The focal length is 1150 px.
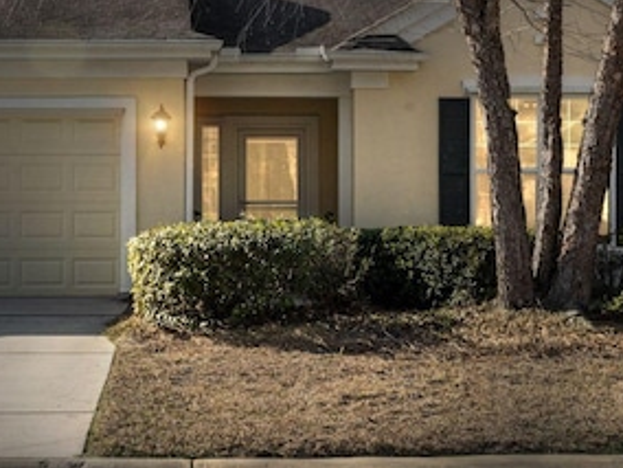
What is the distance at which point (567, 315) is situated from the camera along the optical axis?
10482 millimetres

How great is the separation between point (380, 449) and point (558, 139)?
5525 millimetres

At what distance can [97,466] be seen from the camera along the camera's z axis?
6.49 metres

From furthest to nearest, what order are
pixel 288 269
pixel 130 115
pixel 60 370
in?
pixel 130 115, pixel 288 269, pixel 60 370

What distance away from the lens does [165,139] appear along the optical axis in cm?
1326

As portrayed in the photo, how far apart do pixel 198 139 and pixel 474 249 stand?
4.96 m

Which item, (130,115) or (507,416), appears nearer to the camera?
(507,416)

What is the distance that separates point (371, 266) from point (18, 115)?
14.8ft

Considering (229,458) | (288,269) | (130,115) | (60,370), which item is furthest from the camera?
(130,115)

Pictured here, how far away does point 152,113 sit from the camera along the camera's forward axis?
13.3 m

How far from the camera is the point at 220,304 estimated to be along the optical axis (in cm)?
1058

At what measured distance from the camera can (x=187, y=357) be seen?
9479mm

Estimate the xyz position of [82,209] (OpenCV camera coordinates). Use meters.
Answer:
(-2.70, -0.28, 13.35)

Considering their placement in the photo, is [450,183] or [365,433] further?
[450,183]

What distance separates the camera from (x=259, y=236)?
1064cm

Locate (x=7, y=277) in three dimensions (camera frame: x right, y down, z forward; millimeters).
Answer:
(-3577, 520, 13353)

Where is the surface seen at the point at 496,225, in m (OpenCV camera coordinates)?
(1.73, -0.09, 10.88)

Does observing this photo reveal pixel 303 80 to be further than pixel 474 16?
Yes

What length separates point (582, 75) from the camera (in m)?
14.4

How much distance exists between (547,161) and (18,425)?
608 centimetres

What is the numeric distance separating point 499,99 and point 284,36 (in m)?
4.81

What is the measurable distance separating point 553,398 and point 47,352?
431 centimetres

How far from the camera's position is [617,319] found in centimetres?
1087
